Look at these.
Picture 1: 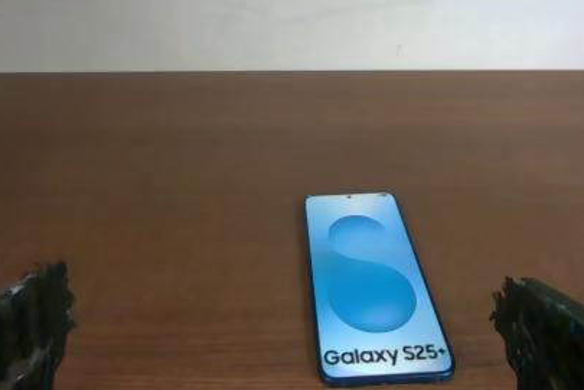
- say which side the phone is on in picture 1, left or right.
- right
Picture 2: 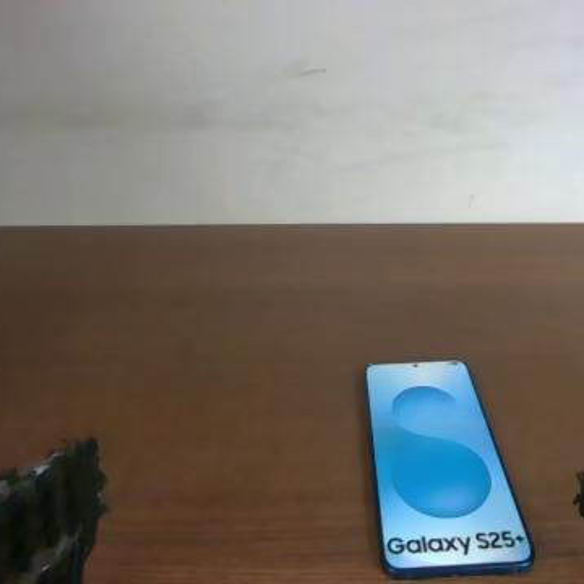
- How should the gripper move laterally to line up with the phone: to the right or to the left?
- right
